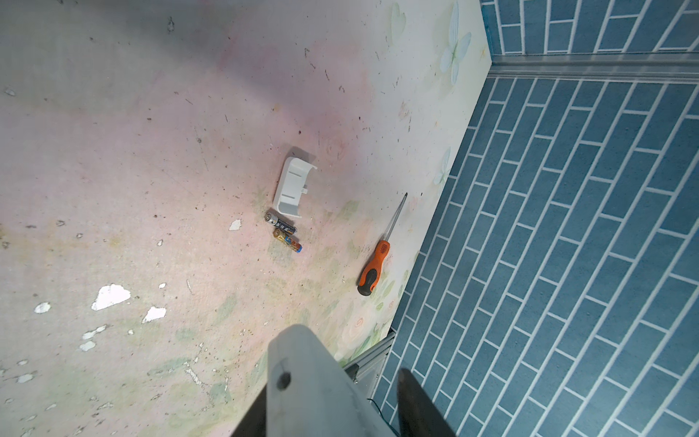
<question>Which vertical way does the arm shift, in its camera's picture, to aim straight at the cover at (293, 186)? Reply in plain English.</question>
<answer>Shift up, then it points at the cover.</answer>
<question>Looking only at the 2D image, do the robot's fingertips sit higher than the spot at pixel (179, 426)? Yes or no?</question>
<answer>Yes.</answer>
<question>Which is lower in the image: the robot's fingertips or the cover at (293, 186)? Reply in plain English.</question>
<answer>The robot's fingertips are lower in the image.</answer>
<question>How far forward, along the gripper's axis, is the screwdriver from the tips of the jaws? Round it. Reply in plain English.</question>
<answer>Around 32 cm to go.</answer>
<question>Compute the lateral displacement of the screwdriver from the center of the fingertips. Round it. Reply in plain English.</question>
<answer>It comes to 7 cm right.</answer>
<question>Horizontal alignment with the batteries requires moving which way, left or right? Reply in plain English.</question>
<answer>Easy: left.</answer>
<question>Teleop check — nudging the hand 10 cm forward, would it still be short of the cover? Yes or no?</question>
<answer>Yes.</answer>
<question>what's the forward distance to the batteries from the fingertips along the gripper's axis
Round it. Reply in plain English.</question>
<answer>Roughly 18 cm.</answer>
